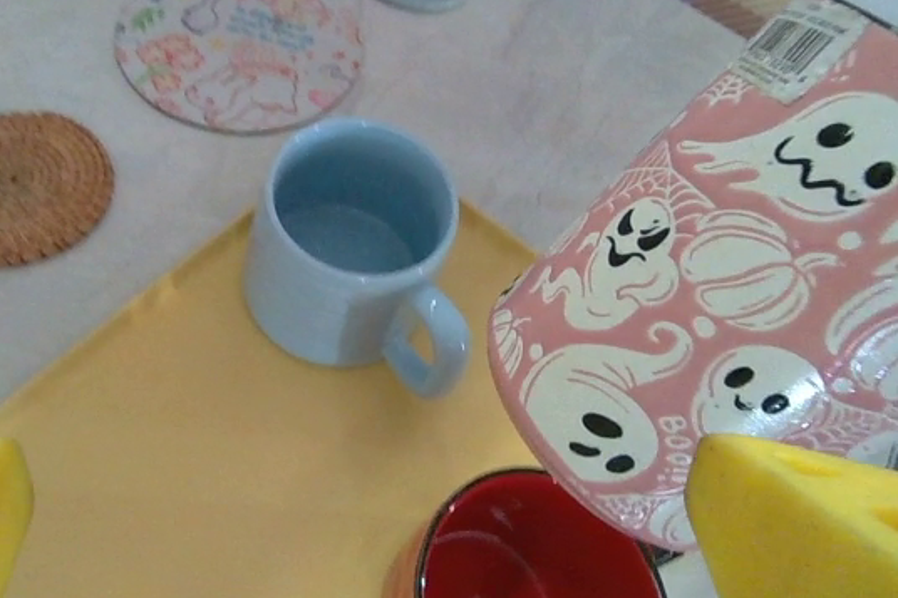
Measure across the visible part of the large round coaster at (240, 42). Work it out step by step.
Physical size ≈ 17.4 cm
Edge pixels: (114, 43), (361, 43)
Size in pixels = 361 − 114 = 247 px
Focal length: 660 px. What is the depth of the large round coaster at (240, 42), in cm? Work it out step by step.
Depth = focal length × physical size / size in pixels = 660 × 17.4 / 247 = 46.5 cm
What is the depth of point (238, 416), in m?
0.319
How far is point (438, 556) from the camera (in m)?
0.286
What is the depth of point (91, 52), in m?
0.439
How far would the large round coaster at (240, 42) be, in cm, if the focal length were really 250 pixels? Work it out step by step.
Depth = focal length × physical size / size in pixels = 250 × 17.4 / 247 = 17.6 cm
